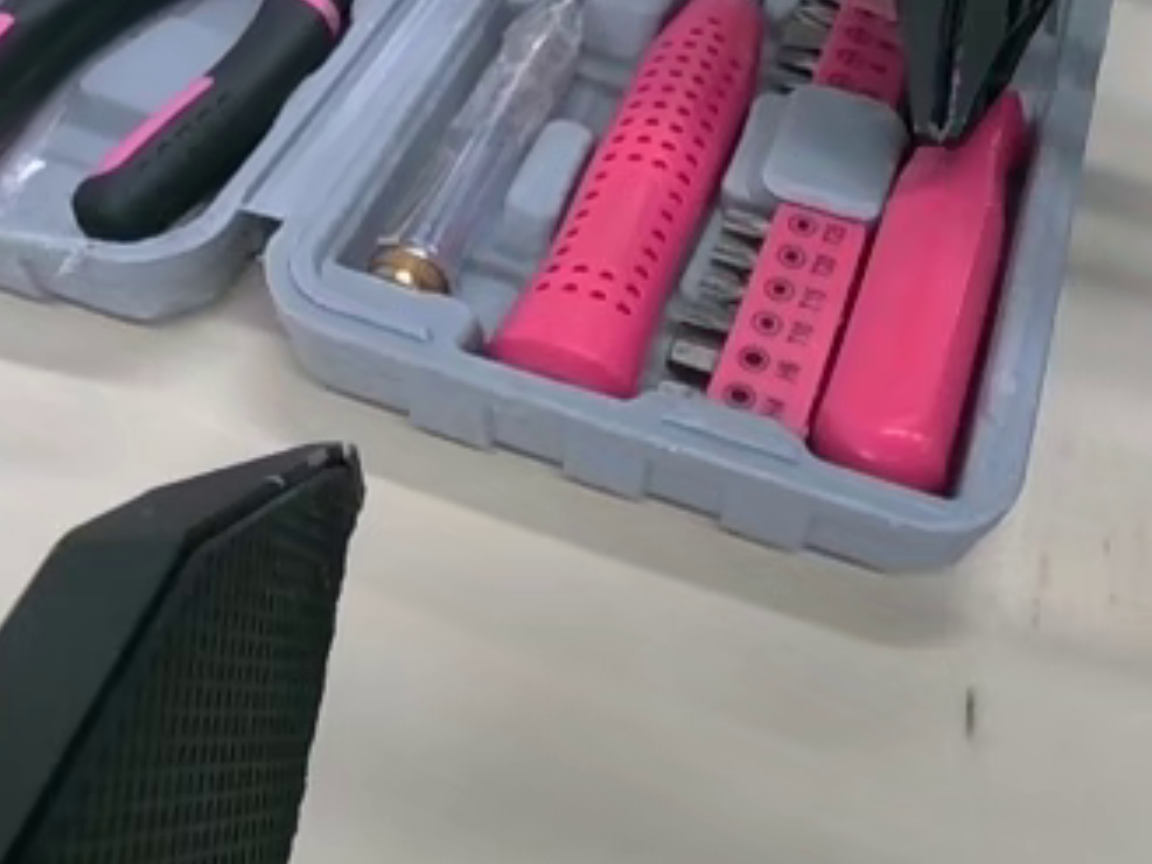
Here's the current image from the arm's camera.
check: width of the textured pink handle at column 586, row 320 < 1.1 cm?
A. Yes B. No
B. No
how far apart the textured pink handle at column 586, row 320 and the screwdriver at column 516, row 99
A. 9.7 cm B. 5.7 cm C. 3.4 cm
B. 5.7 cm
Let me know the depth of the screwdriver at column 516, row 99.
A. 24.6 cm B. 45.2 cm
A. 24.6 cm
